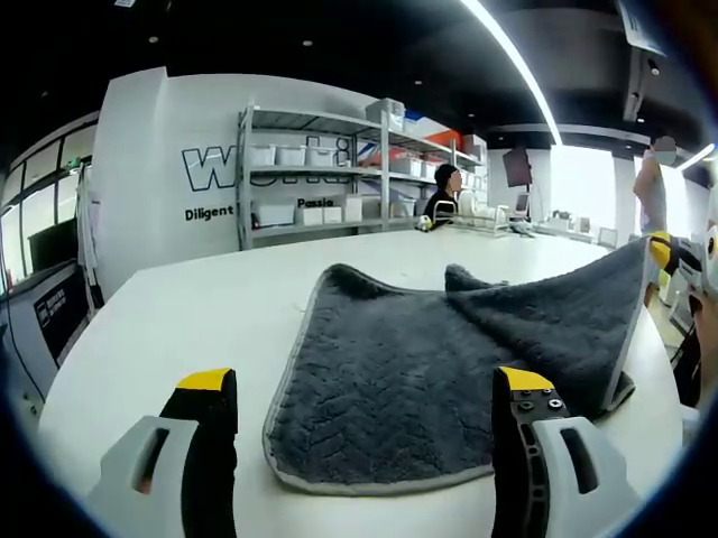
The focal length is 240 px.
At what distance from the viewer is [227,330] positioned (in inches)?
11.47

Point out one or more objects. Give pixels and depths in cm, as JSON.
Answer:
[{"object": "counter", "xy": [191, 314], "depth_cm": 32.4}]

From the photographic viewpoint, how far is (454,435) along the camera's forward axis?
127 millimetres

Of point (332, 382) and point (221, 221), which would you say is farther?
point (221, 221)

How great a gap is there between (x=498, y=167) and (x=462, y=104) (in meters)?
2.43

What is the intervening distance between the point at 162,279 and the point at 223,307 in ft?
1.19

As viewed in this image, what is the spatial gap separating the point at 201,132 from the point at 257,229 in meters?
1.30

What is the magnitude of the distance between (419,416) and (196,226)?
2.61 metres

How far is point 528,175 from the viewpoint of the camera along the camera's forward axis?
160.5cm

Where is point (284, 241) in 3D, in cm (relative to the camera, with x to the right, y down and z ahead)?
(-89.3, -31.1, 262.3)

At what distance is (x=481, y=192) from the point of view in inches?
188.57

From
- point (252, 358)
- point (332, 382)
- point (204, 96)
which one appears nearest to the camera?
point (332, 382)

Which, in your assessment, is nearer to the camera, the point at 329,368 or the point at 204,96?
the point at 329,368

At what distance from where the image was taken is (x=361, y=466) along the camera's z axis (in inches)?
4.34

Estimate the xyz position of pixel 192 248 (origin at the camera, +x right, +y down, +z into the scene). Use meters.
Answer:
(-1.772, -0.212, 2.012)

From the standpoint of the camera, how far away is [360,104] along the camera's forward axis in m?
2.95

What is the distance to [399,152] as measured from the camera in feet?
11.55

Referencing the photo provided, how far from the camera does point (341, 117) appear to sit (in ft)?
7.01
